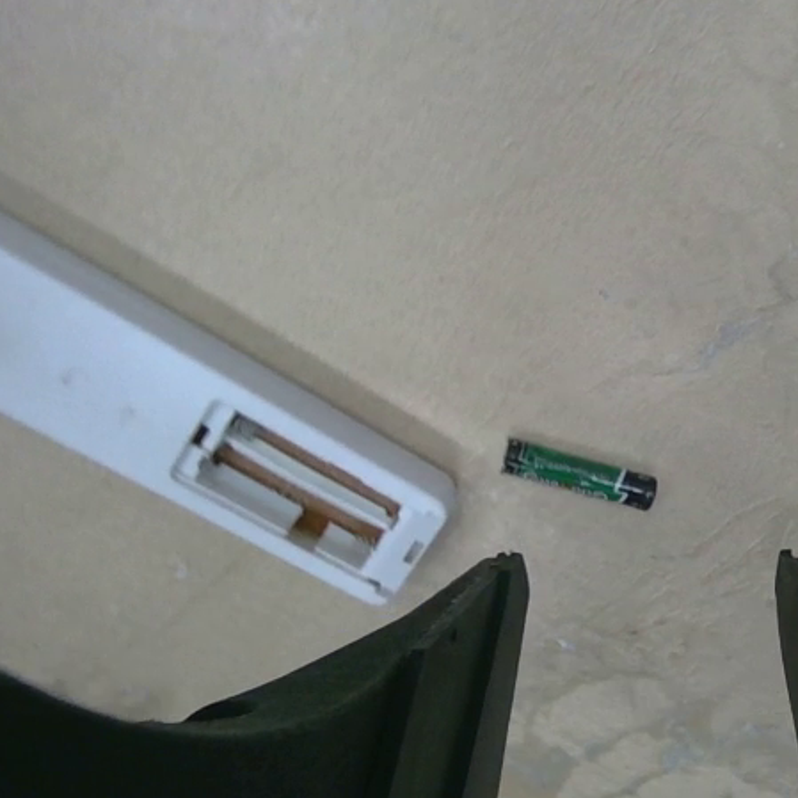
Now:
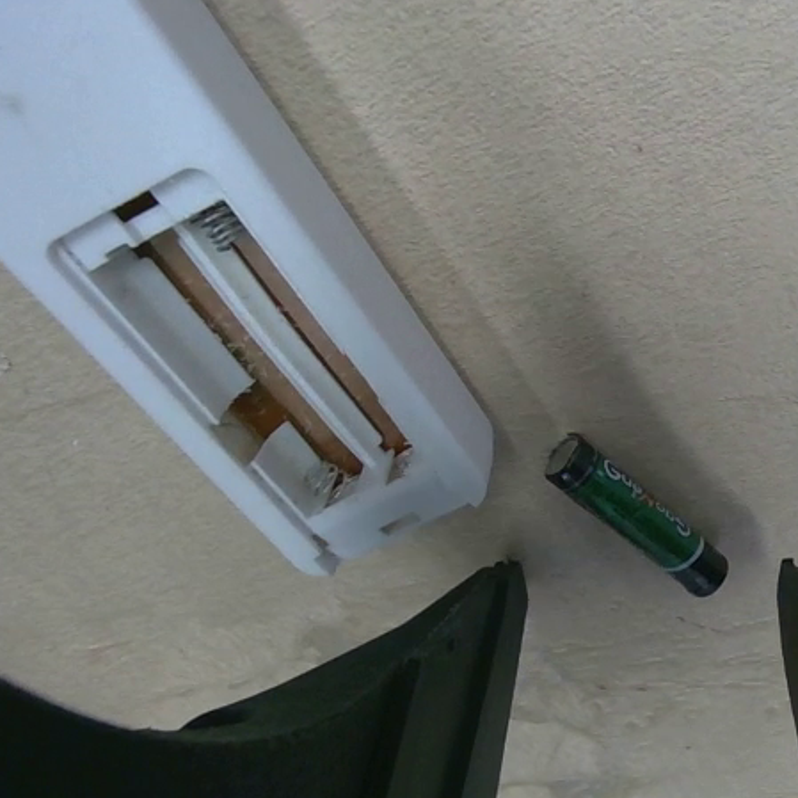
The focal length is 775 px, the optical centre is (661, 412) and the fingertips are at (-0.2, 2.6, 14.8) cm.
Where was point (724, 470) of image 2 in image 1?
[612, 440]
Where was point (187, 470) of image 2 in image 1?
[303, 587]
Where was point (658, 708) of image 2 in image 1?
[684, 633]
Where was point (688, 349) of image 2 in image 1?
[540, 374]
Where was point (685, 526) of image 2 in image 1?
[613, 478]
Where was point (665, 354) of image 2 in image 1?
[528, 384]
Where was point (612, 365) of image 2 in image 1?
[502, 407]
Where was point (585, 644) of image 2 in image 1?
[601, 603]
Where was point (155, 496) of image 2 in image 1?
[292, 611]
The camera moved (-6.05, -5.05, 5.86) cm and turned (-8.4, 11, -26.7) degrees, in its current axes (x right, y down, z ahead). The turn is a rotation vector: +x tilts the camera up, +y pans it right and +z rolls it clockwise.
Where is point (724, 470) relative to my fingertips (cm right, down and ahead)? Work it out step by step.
Same point in image 1: (612, 440)
Lens distortion: small
Corrected for the turn = (612, 440) rotated by (8.4, -11, 26.7) degrees = (482, 268)
Disparity in x = 482 − 724 = -242 px
Pixels from centre = 482 − 661 = -179 px
Depth = (focal length × move right − pixels from centre × move ahead) ÷ disparity = (775 × (-6.05) − (-179) × 5.86) ÷ (-242) = (-4688.75 − (-1048.94)) ÷ (-242) = -3639.81 ÷ (-242) = 15.0 cm
Right of the camera = (x − centre x) × depth ÷ focal length = (724 − 661) × 15.0 ÷ 775 = 1.2 cm
Down from the camera = (y − centre y) × depth ÷ focal length = (470 − 412) × 15.0 ÷ 775 = 1.1 cm
From the fingertips = (right, down, depth) − fingertips = (1.2, 1.1, 15.0) − (-0.2, 2.6, 14.8) = (1.4, -1.5, 0.2) cm
Would closing now pinch that exact spot? maybe
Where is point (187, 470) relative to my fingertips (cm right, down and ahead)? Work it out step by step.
Same point in image 1: (303, 587)
Lens distortion: small
Corrected for the turn = (303, 587) rotated by (8.4, -11, 26.7) degrees = (90, 253)
Disparity in y = 253 − 470 = -217 px
Pixels from centre = 253 − 412 = -159 px
Depth = (focal length × move down − pixels from centre × move ahead) ÷ disparity = (775 × (-5.05) − (-159) × 5.86) ÷ (-217) = (-3913.75 − (-931.74)) ÷ (-217) = -2982.01 ÷ (-217) = 13.7 cm
Right of the camera = (x − centre x) × depth ÷ focal length = (187 − 661) × 13.7 ÷ 775 = -8.4 cm
Down from the camera = (y − centre y) × depth ÷ focal length = (470 − 412) × 13.7 ÷ 775 = 1.0 cm
From the fingertips = (right, down, depth) − fingertips = (-8.4, 1.0, 13.7) − (-0.2, 2.6, 14.8) = (-8.2, -1.6, -1.1) cm
Would closing now pinch that exact spot? no
